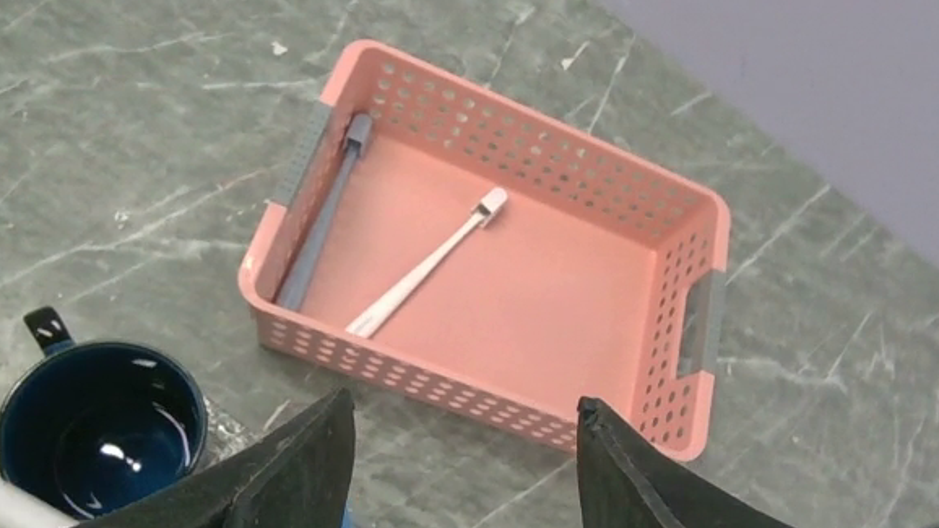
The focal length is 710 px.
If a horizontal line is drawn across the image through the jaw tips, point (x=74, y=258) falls above it.
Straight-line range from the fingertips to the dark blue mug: 331 mm.
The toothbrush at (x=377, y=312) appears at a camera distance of 482 mm.
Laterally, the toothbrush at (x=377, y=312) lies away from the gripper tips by 71 mm left.
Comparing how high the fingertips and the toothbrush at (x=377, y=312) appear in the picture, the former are lower.
